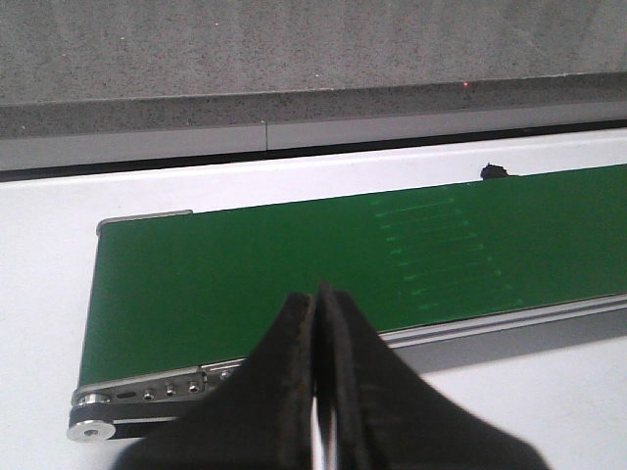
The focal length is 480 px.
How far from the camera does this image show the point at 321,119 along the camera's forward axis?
1.887 ft

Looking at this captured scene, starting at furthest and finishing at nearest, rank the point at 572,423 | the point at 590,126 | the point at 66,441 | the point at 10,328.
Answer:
the point at 590,126
the point at 10,328
the point at 572,423
the point at 66,441

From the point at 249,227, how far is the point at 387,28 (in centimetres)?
40.0

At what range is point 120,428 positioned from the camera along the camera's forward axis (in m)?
0.304

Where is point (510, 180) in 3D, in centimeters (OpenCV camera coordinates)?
(19.3, -3.2, 47.3)

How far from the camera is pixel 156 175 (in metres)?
0.564

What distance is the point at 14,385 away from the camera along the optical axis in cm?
37.3

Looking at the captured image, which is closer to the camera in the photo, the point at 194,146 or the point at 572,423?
the point at 572,423

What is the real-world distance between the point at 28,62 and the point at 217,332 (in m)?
0.419

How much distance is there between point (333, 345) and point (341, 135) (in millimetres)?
526

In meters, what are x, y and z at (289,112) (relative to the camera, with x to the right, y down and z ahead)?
(-0.029, -0.117, 0.556)

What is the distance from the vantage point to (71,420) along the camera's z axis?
0.957 ft

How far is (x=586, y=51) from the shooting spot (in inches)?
25.41

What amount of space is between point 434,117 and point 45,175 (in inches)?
18.59

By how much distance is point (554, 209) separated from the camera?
445 millimetres

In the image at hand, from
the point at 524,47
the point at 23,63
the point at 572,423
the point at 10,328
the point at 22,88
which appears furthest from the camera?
the point at 524,47

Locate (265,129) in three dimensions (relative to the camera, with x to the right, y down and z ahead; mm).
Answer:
(-58, -100, 574)

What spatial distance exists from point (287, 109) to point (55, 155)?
0.265m

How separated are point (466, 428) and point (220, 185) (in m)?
0.514

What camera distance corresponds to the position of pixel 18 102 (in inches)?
19.32

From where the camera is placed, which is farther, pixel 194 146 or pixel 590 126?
pixel 590 126

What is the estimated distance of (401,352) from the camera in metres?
0.401

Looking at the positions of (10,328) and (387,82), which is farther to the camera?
(387,82)
